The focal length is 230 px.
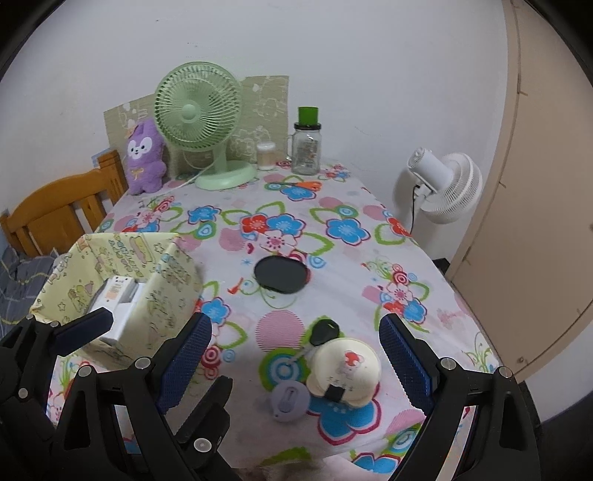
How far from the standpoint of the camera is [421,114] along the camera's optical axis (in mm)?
631

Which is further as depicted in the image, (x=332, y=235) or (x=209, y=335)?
(x=332, y=235)

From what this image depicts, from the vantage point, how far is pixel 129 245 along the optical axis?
0.238m

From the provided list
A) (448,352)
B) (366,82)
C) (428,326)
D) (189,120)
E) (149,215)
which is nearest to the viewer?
(448,352)

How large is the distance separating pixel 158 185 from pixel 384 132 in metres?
0.751

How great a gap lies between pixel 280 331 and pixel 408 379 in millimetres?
193

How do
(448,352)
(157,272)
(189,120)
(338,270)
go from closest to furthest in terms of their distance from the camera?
1. (157,272)
2. (448,352)
3. (338,270)
4. (189,120)

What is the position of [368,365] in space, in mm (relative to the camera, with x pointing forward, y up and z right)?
(208, -117, 77)

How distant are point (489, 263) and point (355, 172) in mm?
921

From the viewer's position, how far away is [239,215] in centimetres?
43.5

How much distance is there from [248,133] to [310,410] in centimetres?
68.7

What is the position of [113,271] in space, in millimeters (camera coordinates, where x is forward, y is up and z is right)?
(267, -28, -277)

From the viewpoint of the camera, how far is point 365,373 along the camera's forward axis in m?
0.202

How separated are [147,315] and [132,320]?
0.062ft

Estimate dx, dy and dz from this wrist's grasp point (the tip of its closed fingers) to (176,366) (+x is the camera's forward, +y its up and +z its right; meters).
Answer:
(-0.057, -0.008, -0.047)

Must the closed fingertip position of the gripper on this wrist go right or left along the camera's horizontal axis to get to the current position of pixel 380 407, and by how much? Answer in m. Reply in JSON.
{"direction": "right", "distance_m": 0.085}

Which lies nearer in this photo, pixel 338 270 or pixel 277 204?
pixel 338 270

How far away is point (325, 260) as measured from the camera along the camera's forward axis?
34.0cm

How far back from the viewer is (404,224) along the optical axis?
3.181ft

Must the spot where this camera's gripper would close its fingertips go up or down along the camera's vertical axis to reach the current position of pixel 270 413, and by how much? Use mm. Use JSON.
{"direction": "down", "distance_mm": 118}

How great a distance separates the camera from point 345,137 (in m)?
0.673

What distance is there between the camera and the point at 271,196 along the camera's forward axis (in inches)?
19.60

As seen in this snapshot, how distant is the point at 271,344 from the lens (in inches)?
9.37

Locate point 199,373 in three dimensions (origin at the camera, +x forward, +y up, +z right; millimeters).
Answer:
(207, -130, -102)

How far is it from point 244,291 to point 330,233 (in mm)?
183

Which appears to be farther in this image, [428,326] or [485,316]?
[485,316]

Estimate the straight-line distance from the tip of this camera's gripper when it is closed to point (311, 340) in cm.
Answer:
12.8
